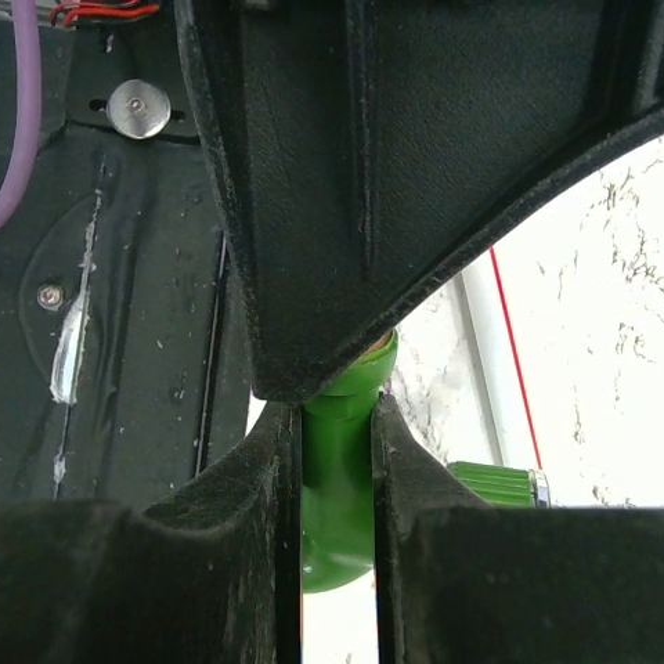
fingertips—the green spout located at (338, 494) distance? 2.5 cm.
